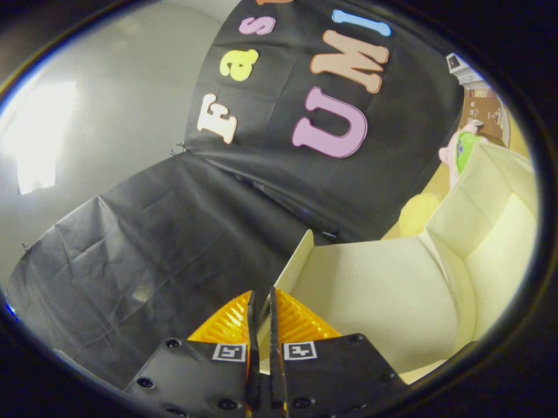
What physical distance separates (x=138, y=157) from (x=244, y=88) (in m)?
1.038

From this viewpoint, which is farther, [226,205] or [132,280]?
[226,205]

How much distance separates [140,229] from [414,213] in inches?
47.89

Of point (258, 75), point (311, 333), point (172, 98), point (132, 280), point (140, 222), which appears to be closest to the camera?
point (311, 333)

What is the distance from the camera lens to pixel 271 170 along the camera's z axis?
107.4cm

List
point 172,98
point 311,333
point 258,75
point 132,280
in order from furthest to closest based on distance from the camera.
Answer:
point 172,98, point 258,75, point 132,280, point 311,333

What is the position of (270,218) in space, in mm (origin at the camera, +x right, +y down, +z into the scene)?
(-47, 61, 1063)

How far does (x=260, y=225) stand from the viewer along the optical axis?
1026mm

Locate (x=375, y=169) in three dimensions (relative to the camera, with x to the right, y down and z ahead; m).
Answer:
(0.465, -0.220, 0.812)

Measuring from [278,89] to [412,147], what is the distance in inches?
27.69

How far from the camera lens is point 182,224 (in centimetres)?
93.2

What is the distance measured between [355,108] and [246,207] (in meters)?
0.835

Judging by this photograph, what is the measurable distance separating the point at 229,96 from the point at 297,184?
0.718 metres

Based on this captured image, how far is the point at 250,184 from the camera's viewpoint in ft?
3.908

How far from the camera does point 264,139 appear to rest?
38.51 inches

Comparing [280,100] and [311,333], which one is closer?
[311,333]

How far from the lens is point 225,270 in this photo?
0.815 m

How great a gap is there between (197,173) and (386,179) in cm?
115.0

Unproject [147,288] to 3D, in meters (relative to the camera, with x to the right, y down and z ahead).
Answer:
(-0.591, 0.416, 0.643)

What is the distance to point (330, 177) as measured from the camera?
0.946 m

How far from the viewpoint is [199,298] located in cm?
68.6

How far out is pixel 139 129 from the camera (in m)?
1.026
